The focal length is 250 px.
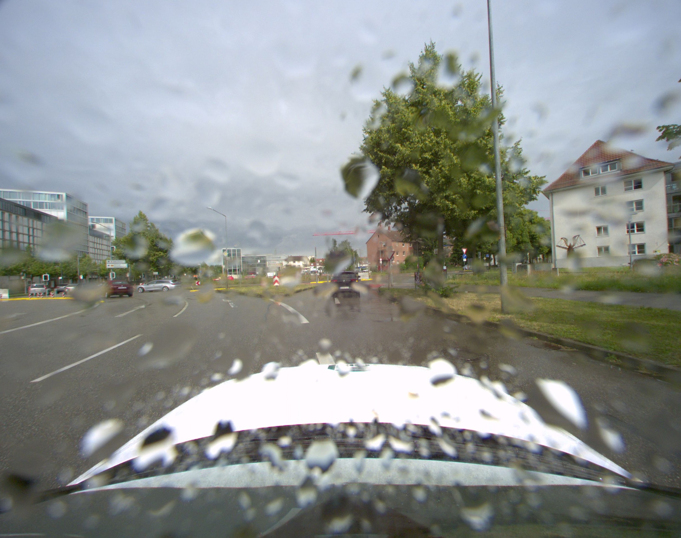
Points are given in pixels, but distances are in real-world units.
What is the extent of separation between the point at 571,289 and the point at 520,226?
67.9 m

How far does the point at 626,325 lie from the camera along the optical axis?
5.21 m

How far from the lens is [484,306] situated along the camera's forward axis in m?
8.73

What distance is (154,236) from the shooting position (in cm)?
4998

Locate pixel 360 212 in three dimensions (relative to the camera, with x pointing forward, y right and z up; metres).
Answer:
(15.05, 0.90, 3.22)

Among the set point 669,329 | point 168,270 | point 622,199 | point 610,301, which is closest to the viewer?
point 669,329

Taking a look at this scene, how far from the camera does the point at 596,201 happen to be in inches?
1361

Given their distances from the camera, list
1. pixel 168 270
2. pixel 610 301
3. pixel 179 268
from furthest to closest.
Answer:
pixel 179 268 → pixel 168 270 → pixel 610 301

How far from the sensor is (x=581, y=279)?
570 inches

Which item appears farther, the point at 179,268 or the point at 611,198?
the point at 179,268

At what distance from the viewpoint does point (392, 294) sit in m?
13.9

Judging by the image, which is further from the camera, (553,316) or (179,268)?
(179,268)

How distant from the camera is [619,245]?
33102 millimetres

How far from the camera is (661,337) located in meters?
4.55

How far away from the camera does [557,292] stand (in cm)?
1149

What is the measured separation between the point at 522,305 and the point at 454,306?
2.12 metres

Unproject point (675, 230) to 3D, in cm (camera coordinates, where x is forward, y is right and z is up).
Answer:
(3022, 3922, 430)

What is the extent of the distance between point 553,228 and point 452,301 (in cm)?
3897

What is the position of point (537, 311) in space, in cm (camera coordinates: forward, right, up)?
(749, 565, -128)

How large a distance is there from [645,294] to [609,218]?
114ft

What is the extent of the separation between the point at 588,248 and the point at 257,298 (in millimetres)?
43556

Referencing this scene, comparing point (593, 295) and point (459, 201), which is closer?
point (459, 201)

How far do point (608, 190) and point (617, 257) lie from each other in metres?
8.73
